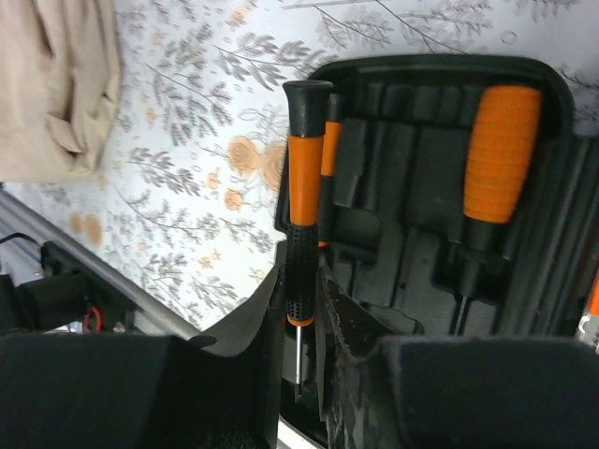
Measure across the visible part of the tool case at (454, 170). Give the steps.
Physical size ~ 12.7 cm
Endpoints: (454, 55), (456, 306)
Size in pixels = sqrt((456 - 454)**2 + (306 - 55)**2) = 251 px
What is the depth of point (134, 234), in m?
0.391
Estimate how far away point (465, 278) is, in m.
0.190
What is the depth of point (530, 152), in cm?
16.4
